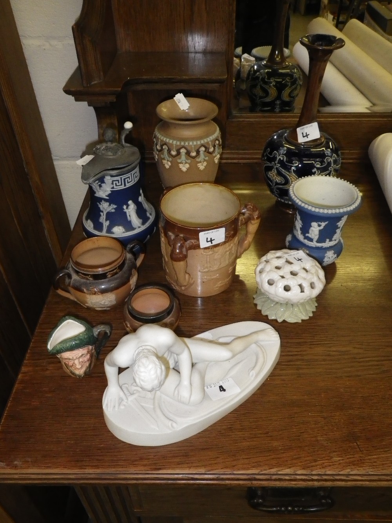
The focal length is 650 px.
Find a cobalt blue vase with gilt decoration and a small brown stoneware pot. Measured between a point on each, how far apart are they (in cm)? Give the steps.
Cobalt blue vase with gilt decoration: pixel (288, 143), depth ≈ 111.9 cm
Small brown stoneware pot: pixel (100, 272), depth ≈ 94.7 cm
Gap in the image plane ≈ 37.3 cm
Depth gap = 111.9 - 94.7 = 17.2 cm
Straight-line distance = √(gap in the image plane² + depth gap²) = √(37.3² + 17.2²) = 41.1 cm
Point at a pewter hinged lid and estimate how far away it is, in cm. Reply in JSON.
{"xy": [110, 155], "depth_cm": 101.3}
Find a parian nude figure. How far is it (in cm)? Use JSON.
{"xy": [170, 356], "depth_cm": 88.9}
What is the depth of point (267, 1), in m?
1.114
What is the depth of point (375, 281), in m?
1.032
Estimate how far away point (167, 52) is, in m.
1.166
